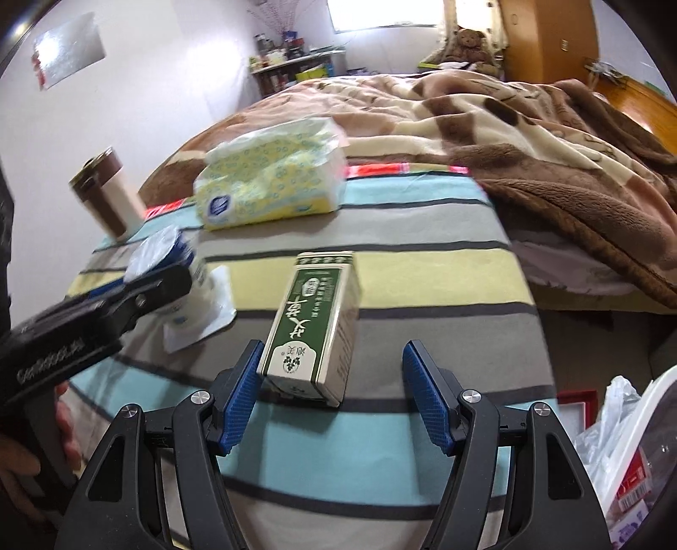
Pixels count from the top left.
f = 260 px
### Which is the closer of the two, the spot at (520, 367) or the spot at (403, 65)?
The spot at (520, 367)

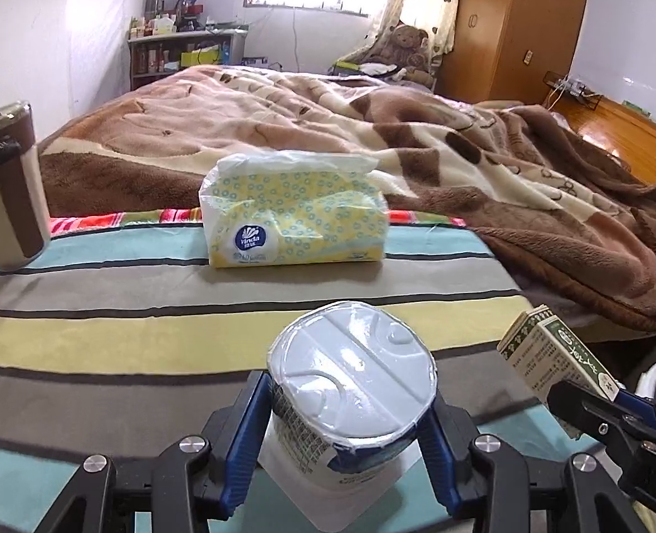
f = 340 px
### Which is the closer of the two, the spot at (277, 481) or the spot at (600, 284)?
The spot at (277, 481)

